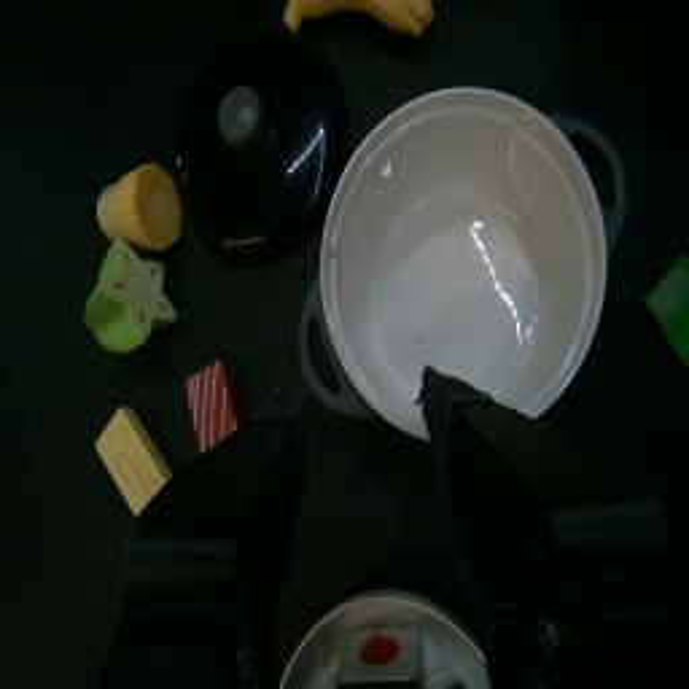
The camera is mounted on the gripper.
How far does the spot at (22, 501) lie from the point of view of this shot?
Approx. 28.9 cm.
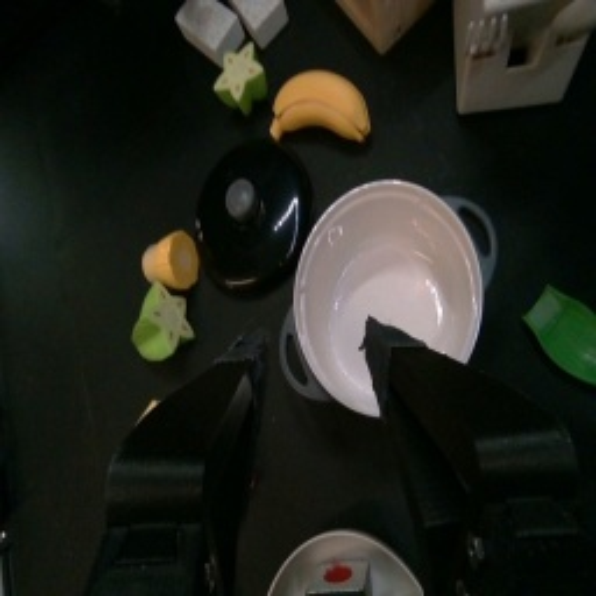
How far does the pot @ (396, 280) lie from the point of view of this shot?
Approx. 29.3 cm.
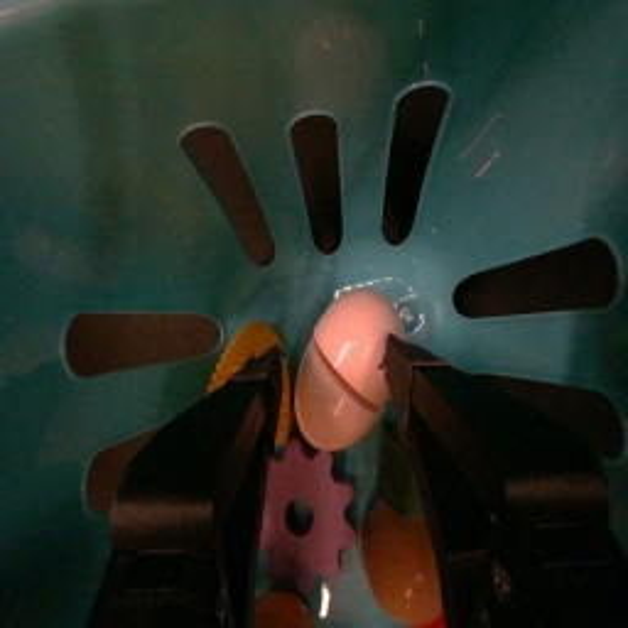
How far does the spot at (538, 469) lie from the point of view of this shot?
Approx. 7.2 cm.
